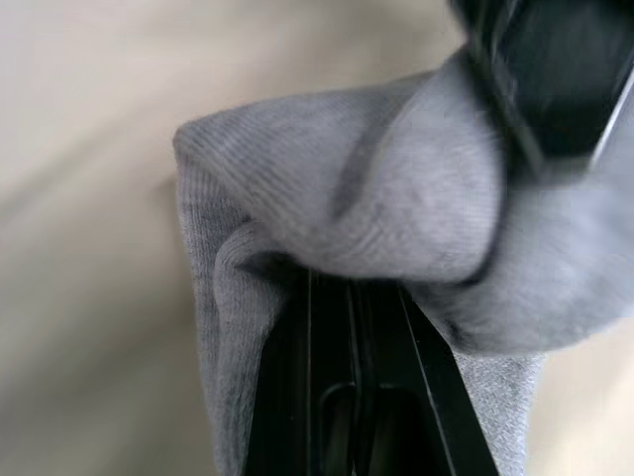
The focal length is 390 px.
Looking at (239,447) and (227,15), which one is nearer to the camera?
(239,447)

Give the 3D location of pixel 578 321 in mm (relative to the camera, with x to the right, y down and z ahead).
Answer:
(40, 13, 59)

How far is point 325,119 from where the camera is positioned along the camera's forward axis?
62mm

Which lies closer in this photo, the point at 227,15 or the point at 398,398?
the point at 398,398

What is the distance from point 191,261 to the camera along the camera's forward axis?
89 millimetres

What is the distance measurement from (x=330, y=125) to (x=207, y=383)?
0.179ft

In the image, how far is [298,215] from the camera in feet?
0.203

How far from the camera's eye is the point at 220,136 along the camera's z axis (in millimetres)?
65

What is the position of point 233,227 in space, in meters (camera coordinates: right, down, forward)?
(-0.019, -0.002, 0.086)

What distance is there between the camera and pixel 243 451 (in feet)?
0.204

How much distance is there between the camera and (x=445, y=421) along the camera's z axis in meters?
0.054

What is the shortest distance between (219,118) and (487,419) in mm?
86

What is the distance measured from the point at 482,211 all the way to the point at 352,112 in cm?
2.6

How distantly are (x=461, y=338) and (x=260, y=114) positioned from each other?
5.5 cm

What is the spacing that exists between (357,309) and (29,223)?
92 mm

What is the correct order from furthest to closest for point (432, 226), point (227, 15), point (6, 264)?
1. point (227, 15)
2. point (6, 264)
3. point (432, 226)

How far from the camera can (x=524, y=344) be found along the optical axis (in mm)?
62

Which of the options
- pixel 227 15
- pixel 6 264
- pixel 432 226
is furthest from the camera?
pixel 227 15

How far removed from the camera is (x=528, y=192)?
2.15 inches

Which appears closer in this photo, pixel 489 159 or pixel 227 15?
pixel 489 159

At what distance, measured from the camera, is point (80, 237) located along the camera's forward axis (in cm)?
10.1

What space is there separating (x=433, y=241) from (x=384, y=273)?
0.010m

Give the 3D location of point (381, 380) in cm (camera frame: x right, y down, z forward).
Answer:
(0.9, 2.1, 5.6)
